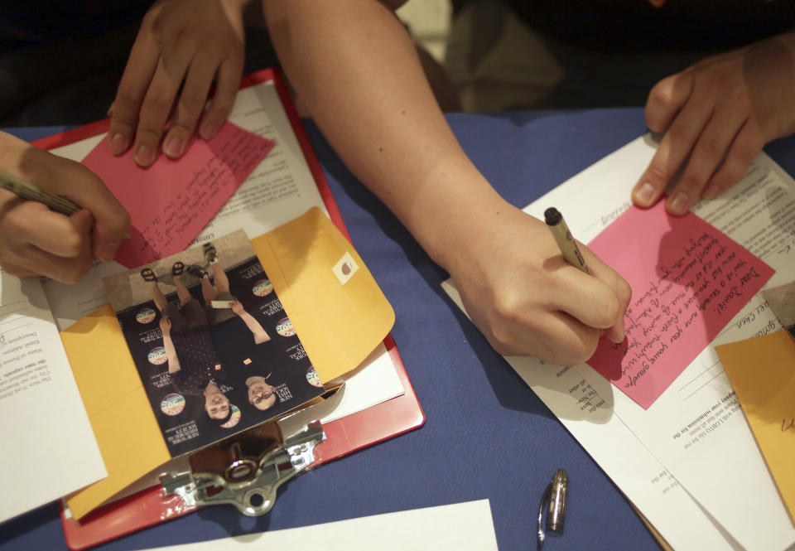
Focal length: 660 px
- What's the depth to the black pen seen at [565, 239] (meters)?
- Around 0.368 m.
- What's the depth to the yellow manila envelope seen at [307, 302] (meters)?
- Around 0.432 m.
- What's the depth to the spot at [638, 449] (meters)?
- Around 0.409 m.
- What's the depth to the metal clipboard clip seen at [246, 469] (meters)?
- Around 0.393 m.
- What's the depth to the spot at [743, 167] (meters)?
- Around 0.479 m.
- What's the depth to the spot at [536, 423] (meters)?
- Around 0.424 m.
